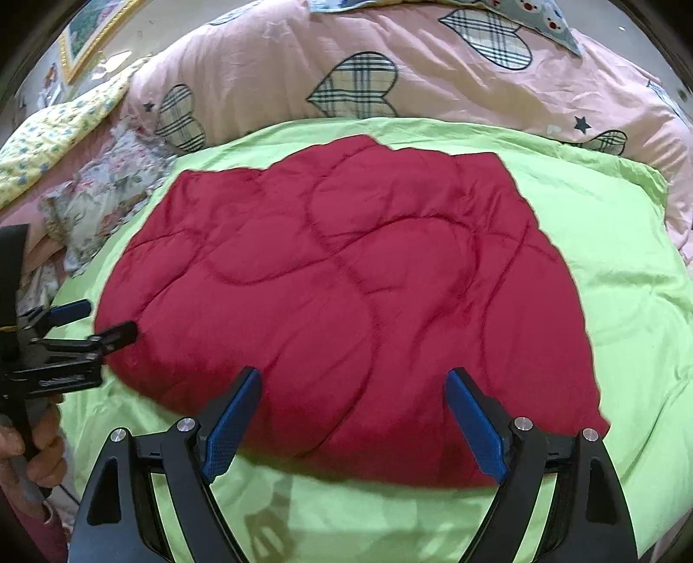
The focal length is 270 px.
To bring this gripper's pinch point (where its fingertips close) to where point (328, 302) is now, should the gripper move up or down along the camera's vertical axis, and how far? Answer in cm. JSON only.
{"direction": "up", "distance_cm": 3.3}

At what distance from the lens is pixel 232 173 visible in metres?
0.284

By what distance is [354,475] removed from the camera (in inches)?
5.10

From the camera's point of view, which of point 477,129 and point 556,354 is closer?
point 556,354

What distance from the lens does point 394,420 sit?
4.44 inches

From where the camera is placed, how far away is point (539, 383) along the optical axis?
0.107m

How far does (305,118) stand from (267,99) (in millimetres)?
96

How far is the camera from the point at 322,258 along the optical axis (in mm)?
158

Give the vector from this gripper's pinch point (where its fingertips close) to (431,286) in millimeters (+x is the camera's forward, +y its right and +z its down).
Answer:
(12, 43, -42)

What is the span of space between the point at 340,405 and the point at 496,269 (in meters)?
0.121

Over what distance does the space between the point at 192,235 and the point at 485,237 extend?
0.244m

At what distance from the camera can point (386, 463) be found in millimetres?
116

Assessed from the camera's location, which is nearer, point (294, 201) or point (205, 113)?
point (294, 201)

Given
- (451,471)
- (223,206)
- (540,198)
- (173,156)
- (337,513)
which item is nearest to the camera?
(451,471)

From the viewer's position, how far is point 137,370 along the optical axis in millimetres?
155

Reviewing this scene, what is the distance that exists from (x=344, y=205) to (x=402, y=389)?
0.414ft

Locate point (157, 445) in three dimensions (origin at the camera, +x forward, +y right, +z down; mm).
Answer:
(57, -60, 47)

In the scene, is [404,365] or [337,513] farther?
[337,513]

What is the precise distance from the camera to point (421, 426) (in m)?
0.111

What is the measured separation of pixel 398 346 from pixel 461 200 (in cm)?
13.9

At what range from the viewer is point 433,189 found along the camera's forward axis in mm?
191

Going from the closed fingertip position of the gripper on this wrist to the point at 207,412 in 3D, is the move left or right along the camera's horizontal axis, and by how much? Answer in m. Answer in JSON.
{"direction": "left", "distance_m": 0.049}

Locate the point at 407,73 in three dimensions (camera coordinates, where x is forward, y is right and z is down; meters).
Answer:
(0.362, 0.106, -0.415)

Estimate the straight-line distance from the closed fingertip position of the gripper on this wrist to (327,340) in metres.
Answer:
0.019

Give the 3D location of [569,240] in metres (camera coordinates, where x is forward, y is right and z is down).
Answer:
(0.248, 0.277, -0.070)

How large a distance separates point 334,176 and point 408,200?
6.2 cm

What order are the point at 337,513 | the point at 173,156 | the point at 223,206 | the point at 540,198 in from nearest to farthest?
1. the point at 337,513
2. the point at 223,206
3. the point at 540,198
4. the point at 173,156
